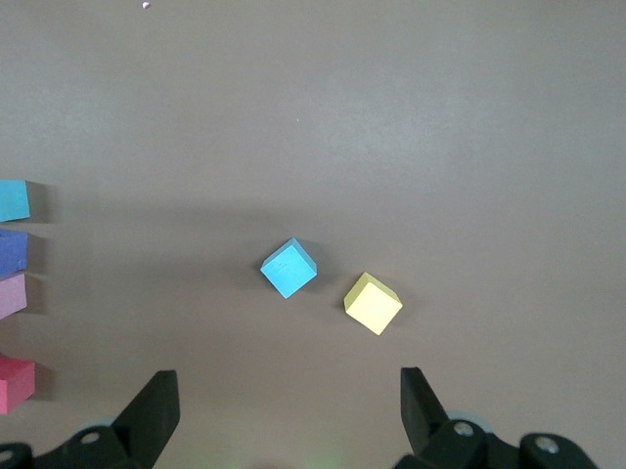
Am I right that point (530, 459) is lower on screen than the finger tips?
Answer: yes
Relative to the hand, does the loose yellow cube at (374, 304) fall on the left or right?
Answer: right
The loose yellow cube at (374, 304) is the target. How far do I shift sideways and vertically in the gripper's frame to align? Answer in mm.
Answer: right: 102, down: 88
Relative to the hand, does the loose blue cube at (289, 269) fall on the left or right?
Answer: left
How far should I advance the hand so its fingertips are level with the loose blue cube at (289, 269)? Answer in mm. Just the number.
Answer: 390
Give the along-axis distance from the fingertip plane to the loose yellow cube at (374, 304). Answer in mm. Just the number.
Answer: 390
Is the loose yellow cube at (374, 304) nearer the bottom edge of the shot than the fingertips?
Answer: no
